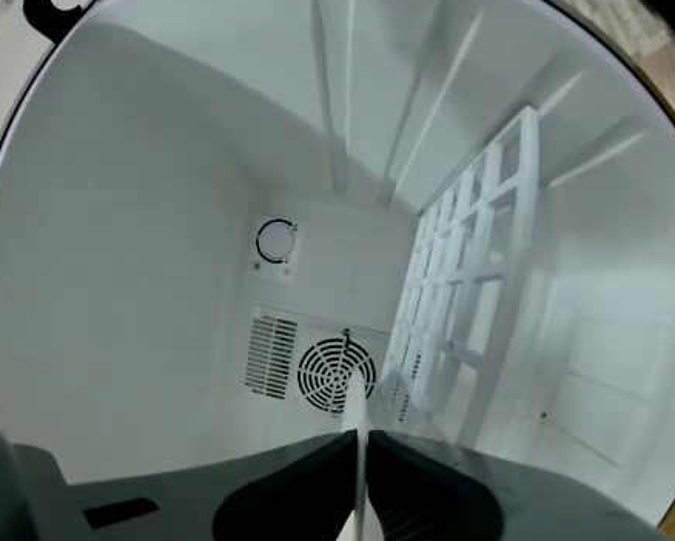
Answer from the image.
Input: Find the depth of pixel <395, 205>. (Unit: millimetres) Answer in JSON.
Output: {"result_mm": 250}
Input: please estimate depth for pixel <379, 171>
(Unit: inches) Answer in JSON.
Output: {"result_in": 7.7}
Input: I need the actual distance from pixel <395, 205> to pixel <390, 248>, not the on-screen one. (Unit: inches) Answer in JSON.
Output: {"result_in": 2.0}
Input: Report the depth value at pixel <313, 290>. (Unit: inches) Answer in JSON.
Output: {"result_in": 10.4}
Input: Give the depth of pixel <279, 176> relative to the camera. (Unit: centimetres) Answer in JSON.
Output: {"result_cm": 23.8}
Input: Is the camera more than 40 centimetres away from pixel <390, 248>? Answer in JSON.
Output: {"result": false}
